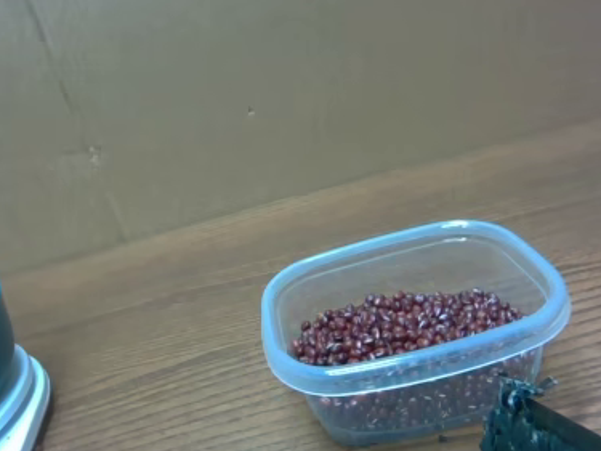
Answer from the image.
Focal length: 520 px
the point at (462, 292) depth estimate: 350 mm.
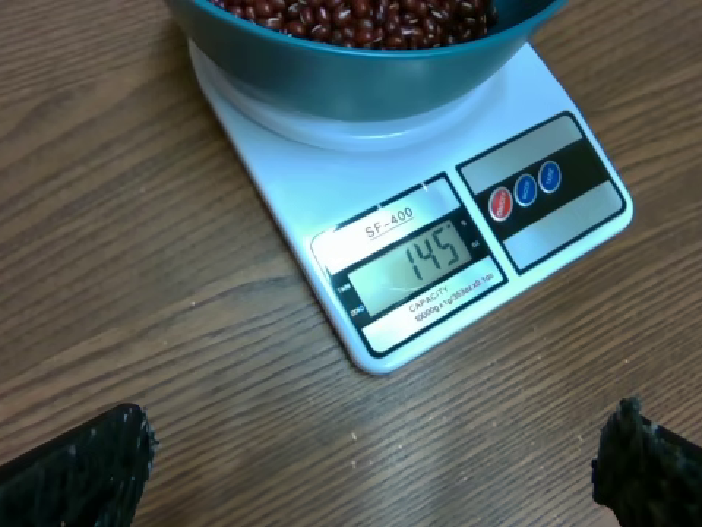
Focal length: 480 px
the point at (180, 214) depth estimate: 218 mm.
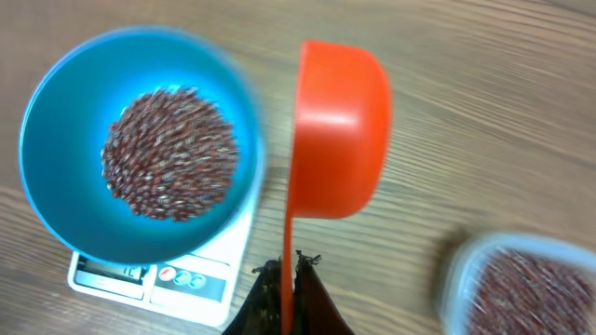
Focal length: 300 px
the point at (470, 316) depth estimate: 258 mm.
